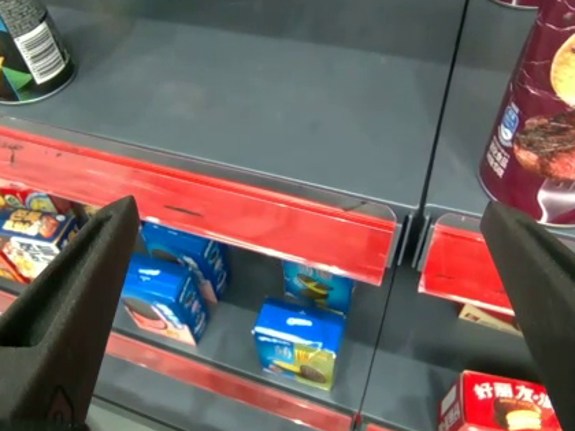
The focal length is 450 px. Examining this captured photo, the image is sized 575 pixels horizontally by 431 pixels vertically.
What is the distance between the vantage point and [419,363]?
56.7 cm

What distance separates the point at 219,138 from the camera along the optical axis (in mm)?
277

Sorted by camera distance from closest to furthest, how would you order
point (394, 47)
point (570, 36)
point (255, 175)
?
point (570, 36), point (255, 175), point (394, 47)

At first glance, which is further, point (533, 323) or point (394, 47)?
point (394, 47)

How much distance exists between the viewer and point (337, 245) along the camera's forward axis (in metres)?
0.25

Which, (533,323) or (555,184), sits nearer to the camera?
(533,323)

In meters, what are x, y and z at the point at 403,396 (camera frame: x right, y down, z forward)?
(0.142, 0.222, 0.543)

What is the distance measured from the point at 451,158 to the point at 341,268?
88 millimetres

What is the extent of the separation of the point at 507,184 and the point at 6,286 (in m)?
0.70

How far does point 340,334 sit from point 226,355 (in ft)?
0.55

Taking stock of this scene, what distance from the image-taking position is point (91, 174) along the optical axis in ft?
0.95

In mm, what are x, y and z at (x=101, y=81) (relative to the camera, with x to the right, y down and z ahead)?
(-133, -96, 321)

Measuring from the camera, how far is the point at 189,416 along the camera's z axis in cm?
81.9

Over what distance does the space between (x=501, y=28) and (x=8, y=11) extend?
0.33 metres

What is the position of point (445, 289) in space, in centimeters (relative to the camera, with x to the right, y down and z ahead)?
(8.4, 4.0, 23.8)

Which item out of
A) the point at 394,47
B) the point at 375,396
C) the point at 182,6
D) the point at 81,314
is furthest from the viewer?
the point at 375,396

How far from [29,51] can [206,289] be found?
0.35m

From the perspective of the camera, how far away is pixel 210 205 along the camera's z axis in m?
0.27

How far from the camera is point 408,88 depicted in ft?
0.97

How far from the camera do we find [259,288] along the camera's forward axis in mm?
615

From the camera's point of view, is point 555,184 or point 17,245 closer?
point 555,184

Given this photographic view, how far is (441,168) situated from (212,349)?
1.356 feet

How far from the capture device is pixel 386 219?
0.776 feet
